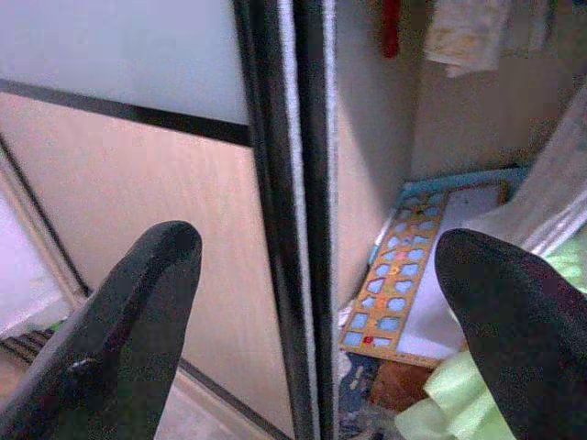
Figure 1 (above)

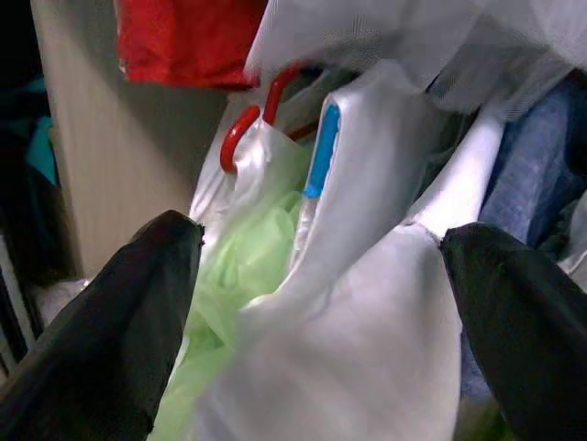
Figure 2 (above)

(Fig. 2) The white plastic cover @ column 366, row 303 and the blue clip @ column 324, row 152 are 7.4 cm apart.
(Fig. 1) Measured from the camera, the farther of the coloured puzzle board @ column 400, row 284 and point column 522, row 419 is the coloured puzzle board @ column 400, row 284.
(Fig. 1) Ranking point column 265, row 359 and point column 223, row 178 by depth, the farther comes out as point column 265, row 359.
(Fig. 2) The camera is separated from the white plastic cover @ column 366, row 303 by 10.7 cm.
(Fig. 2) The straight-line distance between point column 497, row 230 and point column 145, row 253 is 7.8 cm.
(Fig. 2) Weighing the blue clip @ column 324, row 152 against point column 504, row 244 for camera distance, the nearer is point column 504, row 244.
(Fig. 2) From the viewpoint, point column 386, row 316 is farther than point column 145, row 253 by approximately 3.3 cm.
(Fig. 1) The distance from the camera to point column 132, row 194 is 53.3 cm.
